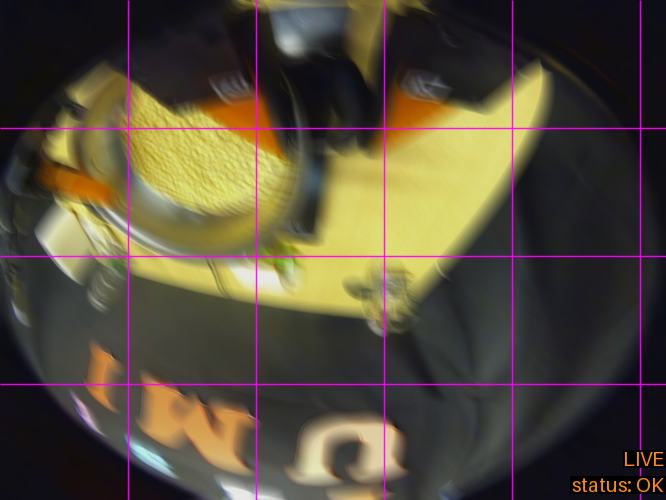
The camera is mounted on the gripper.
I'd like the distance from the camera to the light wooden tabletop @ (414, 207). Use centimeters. The light wooden tabletop @ (414, 207) appears at a camera distance of 29.0 cm.
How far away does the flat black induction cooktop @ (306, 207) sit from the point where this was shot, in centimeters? The flat black induction cooktop @ (306, 207) appears at a camera distance of 25.5 cm.
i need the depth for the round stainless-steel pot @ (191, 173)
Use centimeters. The distance between the lens and the round stainless-steel pot @ (191, 173) is 18.7 cm.
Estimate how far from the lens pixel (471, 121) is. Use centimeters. The z-distance from the camera to pixel (471, 121) is 17.2 cm.
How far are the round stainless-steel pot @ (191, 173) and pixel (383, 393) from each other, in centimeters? The 3D distance between the round stainless-steel pot @ (191, 173) and pixel (383, 393) comes to 70.6 cm.
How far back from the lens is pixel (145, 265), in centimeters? The estimated depth of pixel (145, 265) from the camera is 49.4 cm.
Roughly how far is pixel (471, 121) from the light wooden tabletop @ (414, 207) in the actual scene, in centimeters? The vector from pixel (471, 121) to the light wooden tabletop @ (414, 207) has a length of 15.8 cm.
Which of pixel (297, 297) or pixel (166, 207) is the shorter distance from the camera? Between pixel (297, 297) and pixel (166, 207), the lens is nearest to pixel (166, 207).
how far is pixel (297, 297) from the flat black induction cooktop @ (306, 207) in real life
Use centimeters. Between the flat black induction cooktop @ (306, 207) and pixel (297, 297), the distance is 36.1 cm.
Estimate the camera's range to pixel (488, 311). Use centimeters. Along the camera's viewing axis, pixel (488, 311) is 54.8 cm out.
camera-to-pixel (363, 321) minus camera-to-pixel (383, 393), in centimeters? Relative to pixel (383, 393), pixel (363, 321) is further back by 16.7 cm.
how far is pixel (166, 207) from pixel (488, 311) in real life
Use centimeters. The segment joining pixel (488, 311) and pixel (166, 207) has a length of 82.3 cm.
